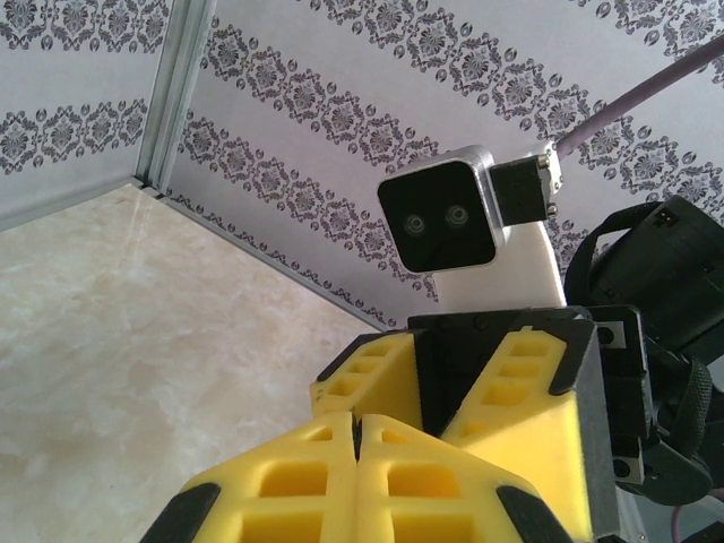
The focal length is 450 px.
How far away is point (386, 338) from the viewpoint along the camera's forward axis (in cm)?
16.9

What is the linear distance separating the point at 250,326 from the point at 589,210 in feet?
1.460

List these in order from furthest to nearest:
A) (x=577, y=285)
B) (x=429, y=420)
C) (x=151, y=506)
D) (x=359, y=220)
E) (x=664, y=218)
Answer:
(x=359, y=220), (x=151, y=506), (x=577, y=285), (x=664, y=218), (x=429, y=420)

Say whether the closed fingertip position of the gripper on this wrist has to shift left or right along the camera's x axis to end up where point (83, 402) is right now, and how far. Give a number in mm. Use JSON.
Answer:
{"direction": "left", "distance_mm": 220}

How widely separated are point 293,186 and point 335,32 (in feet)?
0.696

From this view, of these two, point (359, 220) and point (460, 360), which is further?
point (359, 220)

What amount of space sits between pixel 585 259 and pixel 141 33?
1.877 feet

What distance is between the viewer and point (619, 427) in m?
0.146

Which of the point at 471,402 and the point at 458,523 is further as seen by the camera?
the point at 471,402

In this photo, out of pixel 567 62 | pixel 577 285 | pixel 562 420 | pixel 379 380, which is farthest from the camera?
pixel 567 62

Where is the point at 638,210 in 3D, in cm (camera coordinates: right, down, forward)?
(14.3, -3.2, 22.1)

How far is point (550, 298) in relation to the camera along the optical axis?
0.174 metres

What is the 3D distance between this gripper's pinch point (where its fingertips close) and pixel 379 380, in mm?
49

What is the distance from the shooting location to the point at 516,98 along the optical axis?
532 millimetres

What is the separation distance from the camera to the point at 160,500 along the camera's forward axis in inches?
12.81

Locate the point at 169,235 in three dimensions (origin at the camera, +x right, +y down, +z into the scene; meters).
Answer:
(-0.239, -0.051, 0.571)

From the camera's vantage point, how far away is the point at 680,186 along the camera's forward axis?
52.5 centimetres

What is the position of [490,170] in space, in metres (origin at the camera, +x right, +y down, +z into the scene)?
(0.050, -0.038, 0.162)

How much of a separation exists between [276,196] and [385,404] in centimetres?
56.7

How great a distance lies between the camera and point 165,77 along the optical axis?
0.611 metres

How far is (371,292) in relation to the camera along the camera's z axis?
0.698 metres

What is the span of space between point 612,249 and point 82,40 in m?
0.545

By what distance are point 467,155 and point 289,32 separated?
0.508 metres

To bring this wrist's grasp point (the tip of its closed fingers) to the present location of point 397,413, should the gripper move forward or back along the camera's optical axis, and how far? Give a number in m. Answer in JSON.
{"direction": "forward", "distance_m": 0.056}

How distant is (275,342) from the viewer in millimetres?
507

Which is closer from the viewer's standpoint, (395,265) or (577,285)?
(577,285)

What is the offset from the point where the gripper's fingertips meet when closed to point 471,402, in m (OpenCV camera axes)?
(0.029, -0.002, 0.021)
